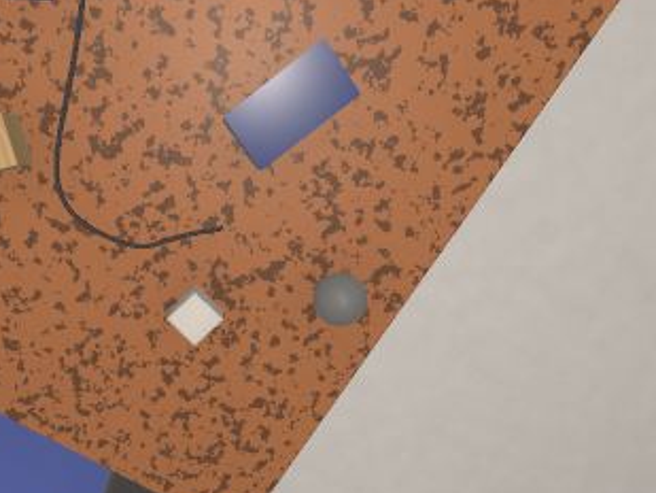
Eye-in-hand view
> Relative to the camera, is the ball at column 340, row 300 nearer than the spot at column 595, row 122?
yes
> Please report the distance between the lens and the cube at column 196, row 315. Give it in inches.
17
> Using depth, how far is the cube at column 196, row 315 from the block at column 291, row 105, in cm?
17
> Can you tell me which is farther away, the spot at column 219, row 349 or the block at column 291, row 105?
spot at column 219, row 349
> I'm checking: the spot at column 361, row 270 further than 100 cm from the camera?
no
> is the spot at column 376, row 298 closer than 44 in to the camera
yes
